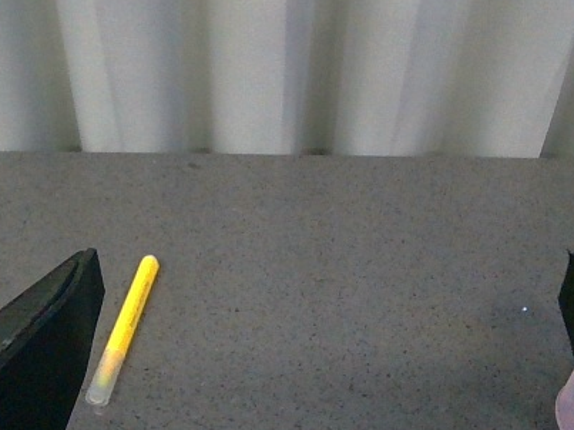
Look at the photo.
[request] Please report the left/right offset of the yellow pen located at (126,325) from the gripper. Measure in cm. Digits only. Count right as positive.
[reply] -11.7
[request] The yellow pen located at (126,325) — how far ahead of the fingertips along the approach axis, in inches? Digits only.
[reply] 8.6
